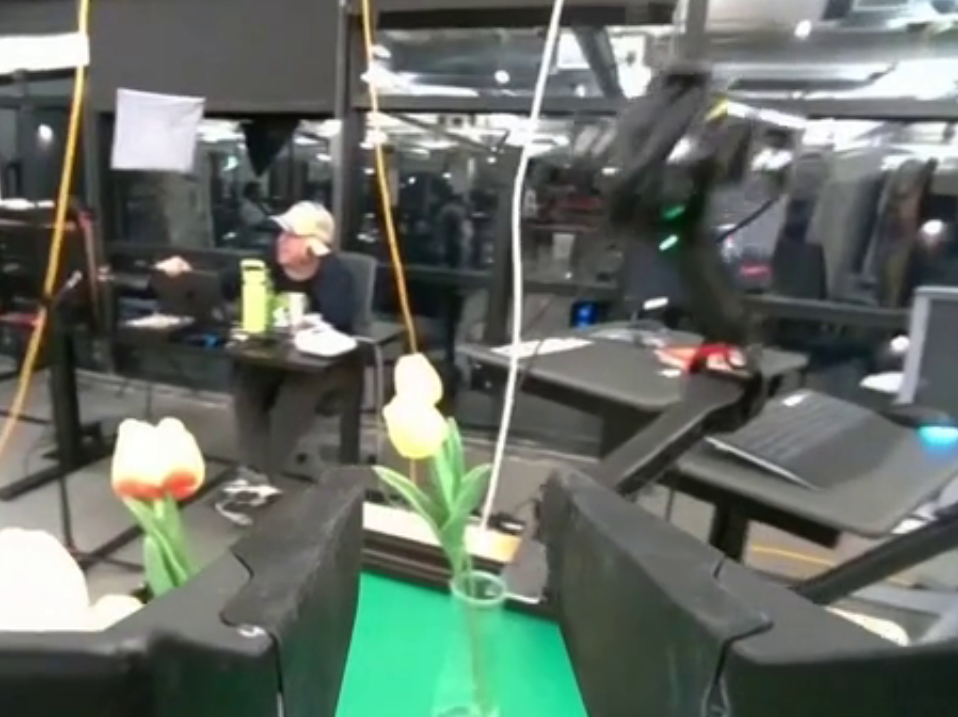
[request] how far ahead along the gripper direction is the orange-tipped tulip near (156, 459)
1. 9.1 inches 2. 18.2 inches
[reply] 1. 9.1 inches
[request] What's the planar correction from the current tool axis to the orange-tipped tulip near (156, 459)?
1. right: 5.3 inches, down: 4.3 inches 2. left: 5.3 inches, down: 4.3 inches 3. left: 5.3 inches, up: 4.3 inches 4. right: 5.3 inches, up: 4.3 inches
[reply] 2. left: 5.3 inches, down: 4.3 inches
